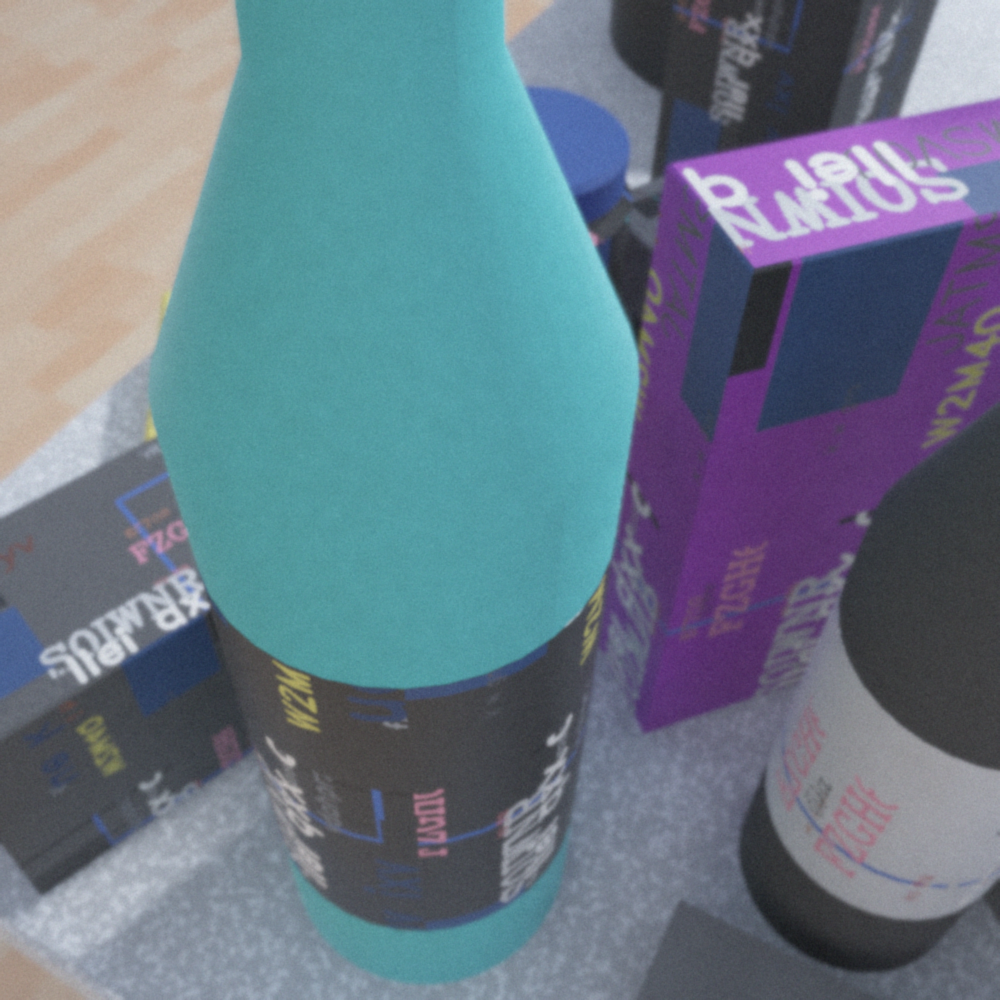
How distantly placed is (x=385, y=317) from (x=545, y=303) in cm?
2.2

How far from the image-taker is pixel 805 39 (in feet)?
1.275

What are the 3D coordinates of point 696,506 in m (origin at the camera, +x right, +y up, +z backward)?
(0.045, -0.001, -0.261)

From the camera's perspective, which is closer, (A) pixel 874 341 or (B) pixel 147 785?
(A) pixel 874 341

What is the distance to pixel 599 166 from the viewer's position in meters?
0.325

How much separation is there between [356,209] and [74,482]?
20.1 cm

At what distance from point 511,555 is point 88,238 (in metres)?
1.612

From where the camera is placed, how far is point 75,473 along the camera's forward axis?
407mm

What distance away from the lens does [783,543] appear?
0.941ft

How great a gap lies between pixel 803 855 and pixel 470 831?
9.3cm

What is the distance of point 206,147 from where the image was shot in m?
1.765

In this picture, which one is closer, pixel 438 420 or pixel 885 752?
pixel 438 420

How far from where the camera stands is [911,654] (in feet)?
0.674

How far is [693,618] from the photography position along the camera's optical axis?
299mm

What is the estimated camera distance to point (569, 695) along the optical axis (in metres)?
0.212

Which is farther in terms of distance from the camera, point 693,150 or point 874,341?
point 693,150

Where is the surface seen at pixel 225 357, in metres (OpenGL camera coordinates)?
(-0.036, 0.019, -0.149)

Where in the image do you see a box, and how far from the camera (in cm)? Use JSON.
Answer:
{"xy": [793, 389], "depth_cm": 24.0}
